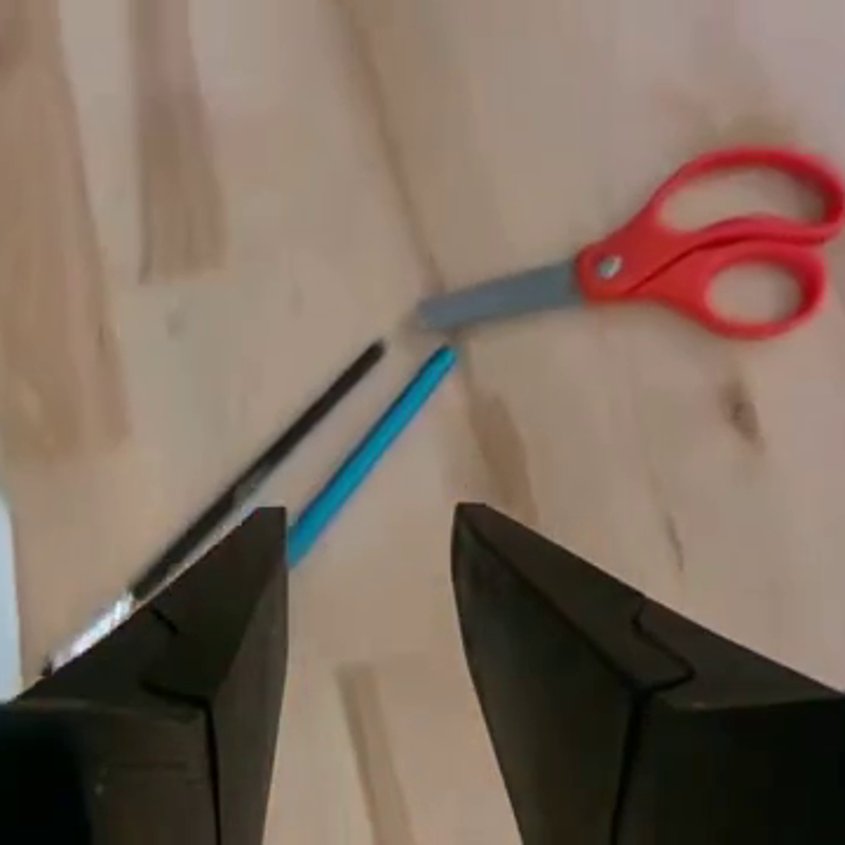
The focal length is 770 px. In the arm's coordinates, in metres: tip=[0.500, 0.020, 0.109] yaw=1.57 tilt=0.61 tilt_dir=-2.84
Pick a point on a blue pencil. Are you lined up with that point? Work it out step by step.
Blue pencil: at (369, 447)
Where the gripper would land if it went straight down: (427, 572)
Offset right in the picture: about -0.015 m
Offset up in the picture: about 0.036 m
Picture right, in the arm's axes = (cos(yaw), sin(yaw)) = (cos(1.57), sin(1.57)) = (0.001, 1.000)
Picture up, in the arm's axes = (-sin(yaw), cos(yaw)) = (-1.000, 0.001)
Move = offset right * picture right + offset up * picture up = -0.015 * (0.001, 1.000) + 0.036 * (-1.000, 0.001) = (-0.036, -0.015) m
Goal = tip + move = (0.500, 0.020) + (-0.036, -0.015) = (0.464, 0.005) m
Length of the move = sqrt((-0.036)^2 + (-0.015)^2) = 0.039 m
Lined up (within 0.02 m)? 0.039 >= 0.02, so no
